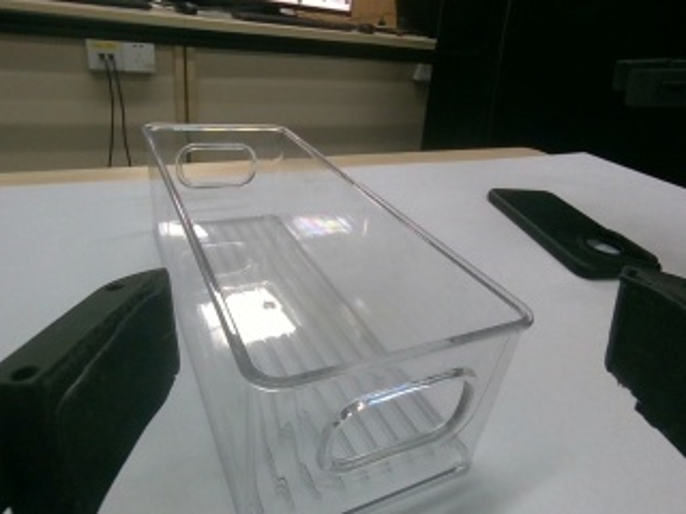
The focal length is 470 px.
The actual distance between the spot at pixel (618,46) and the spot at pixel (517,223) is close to 103.6 centimetres.
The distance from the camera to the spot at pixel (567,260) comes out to 36.2 centimetres.
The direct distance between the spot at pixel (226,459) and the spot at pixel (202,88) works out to 150.5 centimetres.
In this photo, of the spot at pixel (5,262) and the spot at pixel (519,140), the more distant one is the spot at pixel (519,140).
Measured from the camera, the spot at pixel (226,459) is 17.1 centimetres away.
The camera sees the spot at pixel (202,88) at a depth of 148.4 centimetres.
